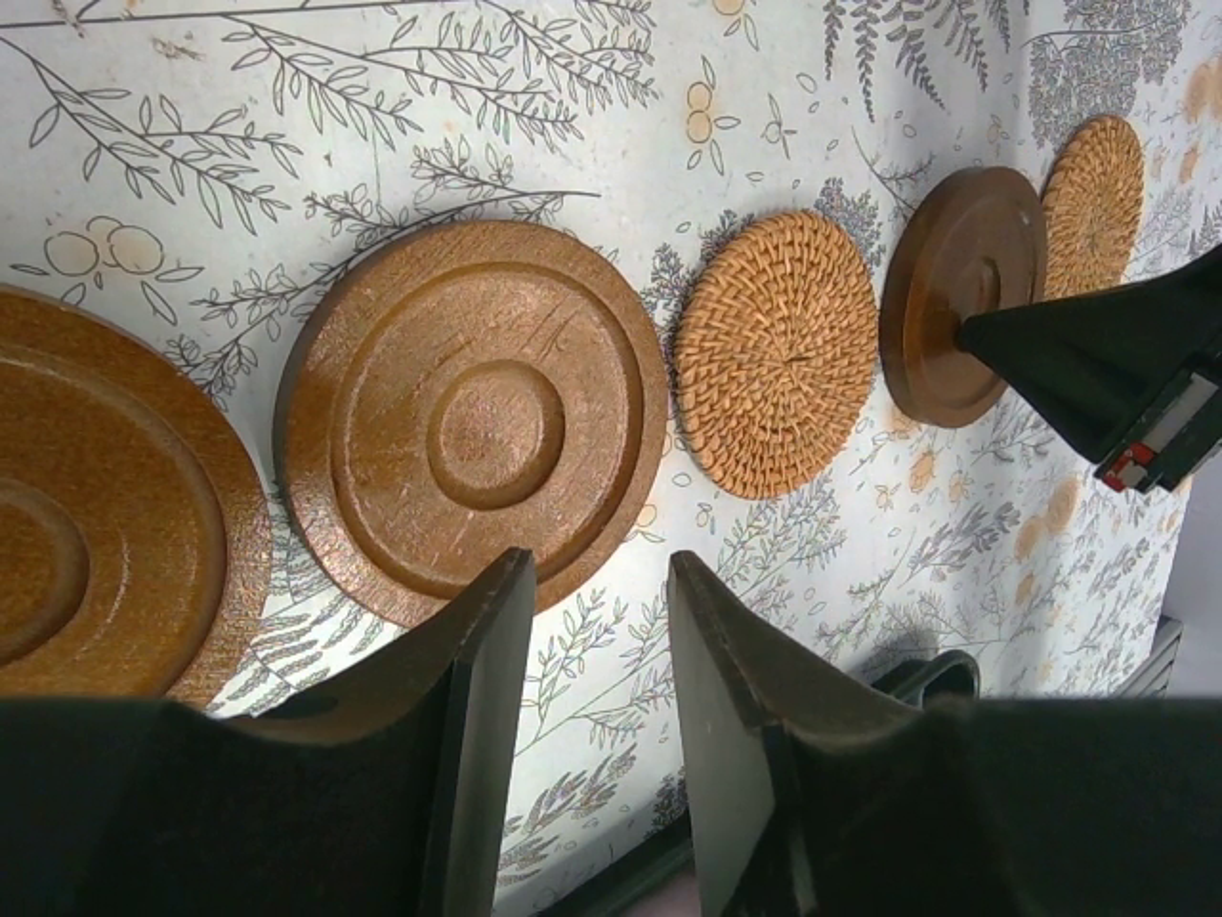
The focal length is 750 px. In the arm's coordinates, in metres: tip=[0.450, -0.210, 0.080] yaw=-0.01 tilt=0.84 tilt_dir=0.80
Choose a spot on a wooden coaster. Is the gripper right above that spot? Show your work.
Wooden coaster: pixel (472, 421)
Going straight down, the gripper lands at: (462, 485)
Gap right in the picture: about 0.005 m
Gap up in the picture: about 0.016 m
Picture right, in the arm's axes = (cos(yaw), sin(yaw)) = (cos(-0.01), sin(-0.01)) = (1.000, -0.010)
Picture up, in the arm's axes = (-sin(yaw), cos(yaw)) = (0.010, 1.000)
Move = gap right * picture right + gap up * picture up = 0.005 * (1.000, -0.010) + 0.016 * (0.010, 1.000) = (0.005, 0.016) m
Goal = tip + move = (0.450, -0.210) + (0.005, 0.016) = (0.455, -0.194) m
Length of the move = sqrt(0.005^2 + 0.016^2) = 0.017 m
Lined up (within 0.02 m)? 0.017 < 0.02, so yes
